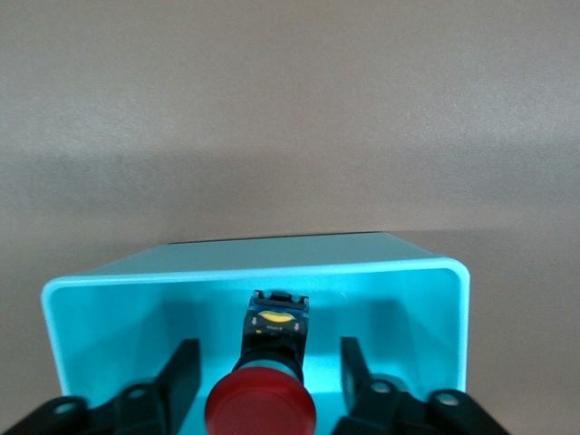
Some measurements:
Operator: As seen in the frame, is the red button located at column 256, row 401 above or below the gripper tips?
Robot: The red button located at column 256, row 401 appears below the gripper tips in the frame.
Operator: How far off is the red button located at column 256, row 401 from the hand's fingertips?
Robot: It measures 5.4 cm.
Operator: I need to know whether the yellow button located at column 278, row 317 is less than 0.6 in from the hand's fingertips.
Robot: no
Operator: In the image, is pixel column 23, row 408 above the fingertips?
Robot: No.
